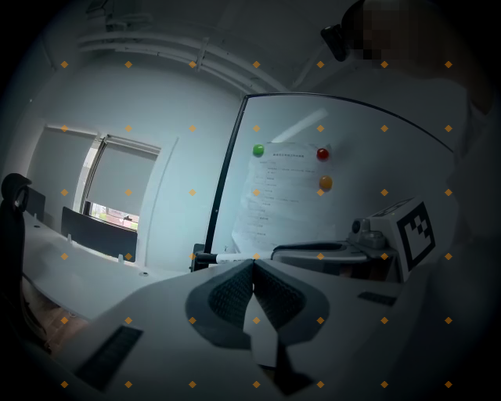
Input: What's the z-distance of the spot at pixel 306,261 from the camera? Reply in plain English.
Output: It's roughly 0.105 meters from the lens.
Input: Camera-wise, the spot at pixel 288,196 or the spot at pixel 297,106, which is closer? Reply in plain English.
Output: the spot at pixel 288,196
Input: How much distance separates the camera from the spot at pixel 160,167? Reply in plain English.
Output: Close to 0.829 meters.
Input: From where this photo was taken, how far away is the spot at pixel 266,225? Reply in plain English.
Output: Roughly 0.237 meters.
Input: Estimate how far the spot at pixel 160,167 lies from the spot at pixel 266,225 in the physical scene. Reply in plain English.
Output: About 1.041 meters, straight-line.
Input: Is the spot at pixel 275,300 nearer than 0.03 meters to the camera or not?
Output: no
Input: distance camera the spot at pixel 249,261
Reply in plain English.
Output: I'd estimate 0.103 meters.
